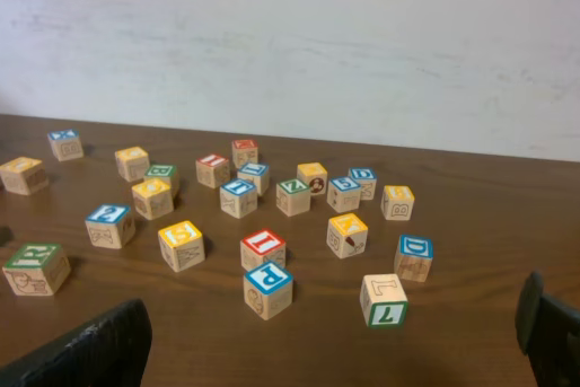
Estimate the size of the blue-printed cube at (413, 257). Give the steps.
Actual span ≈ 4.1 cm
Endpoints: (410, 279), (417, 236)
Span in pixels = √((417 − 410)² + (279 − 236)²) = 44 px
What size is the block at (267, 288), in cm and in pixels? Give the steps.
Actual span ≈ 4.1 cm
Endpoints: (250, 306), (286, 270)
Span in pixels = √((286 − 250)² + (306 − 270)²) = 51 px
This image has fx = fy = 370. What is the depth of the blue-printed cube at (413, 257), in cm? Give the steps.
Distance = focal length × actual span / span in pixels = 370 × 4.1 / 44 = 34.5 cm
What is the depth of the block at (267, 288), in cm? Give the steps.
Distance = focal length × actual span / span in pixels = 370 × 4.1 / 51 = 29.7 cm
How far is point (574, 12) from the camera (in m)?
0.54
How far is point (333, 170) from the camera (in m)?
0.53
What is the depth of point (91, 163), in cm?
48.4
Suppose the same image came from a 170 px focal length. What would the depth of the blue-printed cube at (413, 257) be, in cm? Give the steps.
Distance = focal length × actual span / span in pixels = 170 × 4.1 / 44 = 15.8 cm
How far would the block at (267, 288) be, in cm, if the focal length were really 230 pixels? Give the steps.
Distance = focal length × actual span / span in pixels = 230 × 4.1 / 51 = 18.5 cm
